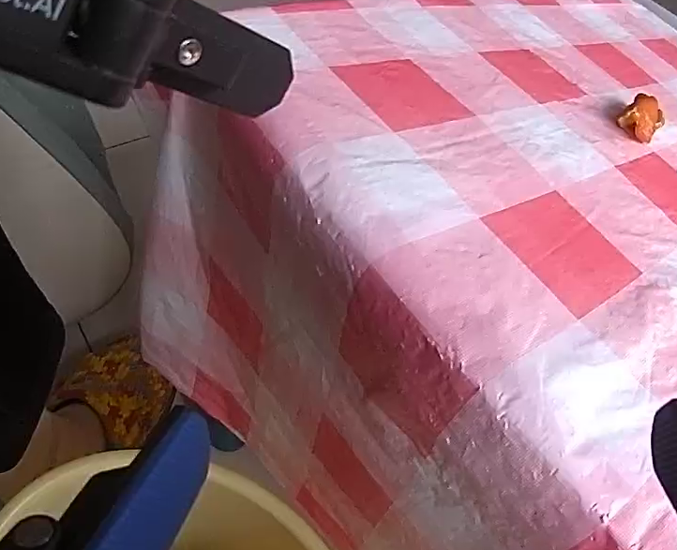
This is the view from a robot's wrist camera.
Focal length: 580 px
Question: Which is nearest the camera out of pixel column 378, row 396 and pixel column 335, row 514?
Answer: pixel column 378, row 396

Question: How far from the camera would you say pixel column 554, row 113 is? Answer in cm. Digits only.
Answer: 30.2

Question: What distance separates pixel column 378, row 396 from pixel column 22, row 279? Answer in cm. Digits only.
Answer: 24.3

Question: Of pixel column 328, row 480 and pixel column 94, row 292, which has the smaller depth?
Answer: pixel column 328, row 480

